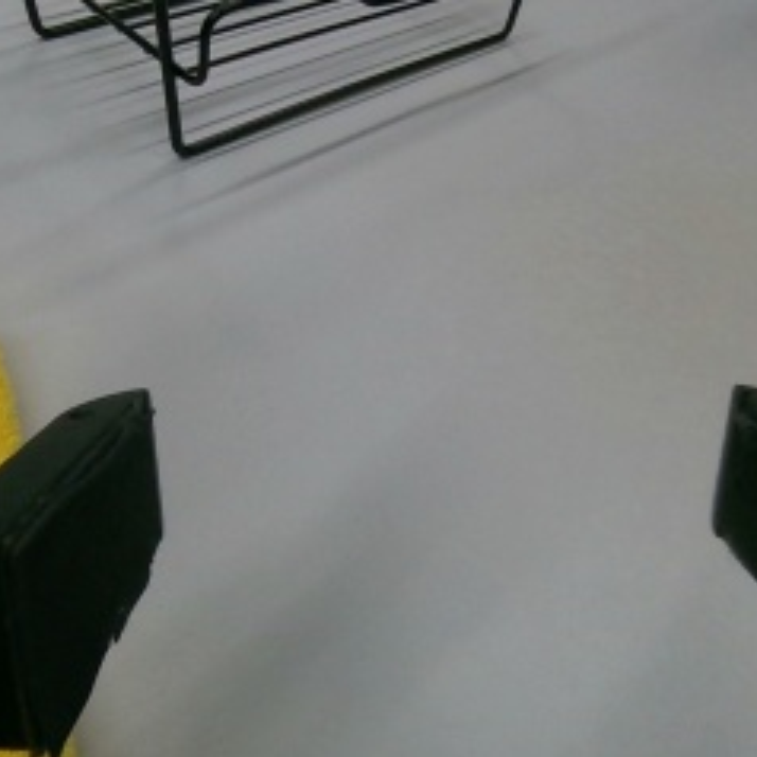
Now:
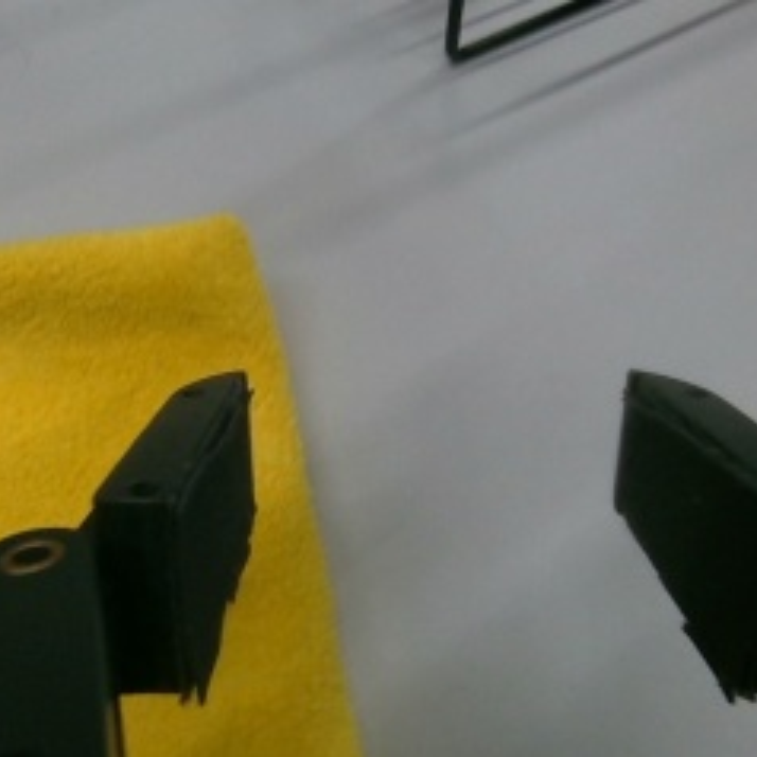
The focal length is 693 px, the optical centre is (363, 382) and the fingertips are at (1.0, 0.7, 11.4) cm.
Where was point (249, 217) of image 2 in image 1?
out of view
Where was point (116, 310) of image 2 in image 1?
out of view
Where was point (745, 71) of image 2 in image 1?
[426, 157]
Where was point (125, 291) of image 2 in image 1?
out of view
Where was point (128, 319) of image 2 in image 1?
out of view
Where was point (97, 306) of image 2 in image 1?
out of view
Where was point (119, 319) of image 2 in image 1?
out of view
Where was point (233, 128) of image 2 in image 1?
out of view
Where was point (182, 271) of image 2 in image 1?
out of view
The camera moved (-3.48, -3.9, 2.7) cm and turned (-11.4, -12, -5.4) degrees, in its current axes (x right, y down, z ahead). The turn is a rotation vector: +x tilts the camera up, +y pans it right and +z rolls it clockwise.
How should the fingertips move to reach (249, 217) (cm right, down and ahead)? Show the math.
Match in image 1: out of view, so can't triangulate
Depth ~ 19.7 cm
Right of the camera = (x - centre x) * depth / focal length = (249 - 363) * 19.7 / 693 = -3.2 cm
Down from the camera = (y - centre y) * depth / focal length = (217 - 382) * 19.7 / 693 = -4.7 cm
Offset = (right, down, depth) - fingertips = (-3.2, -4.7, 19.7) - (1.0, 0.7, 11.4) = (-4.2, -5.4, 8.3) cm
Would closing now pinch that exact spot? no
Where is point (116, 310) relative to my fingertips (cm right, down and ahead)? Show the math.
Match in image 1: out of view, so can't triangulate
Depth ~ 17.2 cm
Right of the camera = (x - centre x) * depth / focal length = (116 - 363) * 17.2 / 693 = -6.1 cm
Down from the camera = (y - centre y) * depth / focal length = (310 - 382) * 17.2 / 693 = -1.8 cm
Offset = (right, down, depth) - fingertips = (-6.1, -1.8, 17.2) - (1.0, 0.7, 11.4) = (-7.1, -2.5, 5.8) cm
Would closing now pinch that exact spot? no
